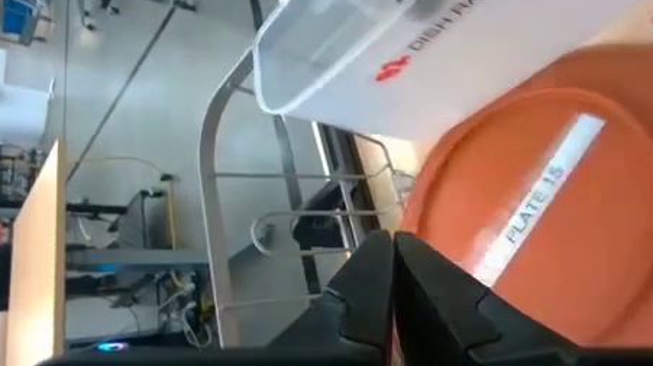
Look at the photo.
What is the distance between the surface at x=55, y=47 and the surface at x=574, y=129, measured point to point? (Unit: centimetres) Leave out the unit.
Answer: 619.4
For this image, determine the depth of the surface at x=574, y=129. (Unit: centimetres) Leave out the unit.
Answer: 19.1
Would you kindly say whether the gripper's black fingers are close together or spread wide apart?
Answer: Close together
I want to know how far the surface at x=57, y=261 is from the orange plate located at x=563, y=216. (Unit: centimetres) Leave out the unit.
Answer: 153.5
I'd like to know which is nearer the camera: the surface at x=57, y=261 or the orange plate located at x=563, y=216.
Answer: orange plate located at x=563, y=216
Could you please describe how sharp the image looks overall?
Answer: The image is rather soft and blurry, with little fine detail in the background.
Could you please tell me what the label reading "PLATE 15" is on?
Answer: An orange plate
